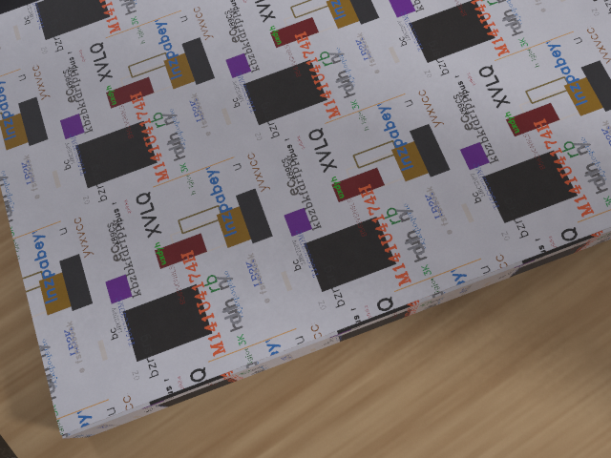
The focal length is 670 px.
the surface at (121, 147) distance from viewpoint = 22.7 centimeters
depth of the surface at (523, 406) = 21.4 centimeters
lens-to-surface at (218, 33) distance = 23.6 centimeters
3D distance between the surface at (121, 147) and the surface at (99, 64) = 3.4 centimeters
est. distance the surface at (242, 239) to the surface at (523, 406) = 10.4 centimeters
the surface at (218, 33) to the surface at (589, 227) straight line = 14.0 centimeters
the surface at (433, 208) camera range = 21.3 centimeters
the surface at (242, 239) depth from viewpoint = 21.5 centimeters
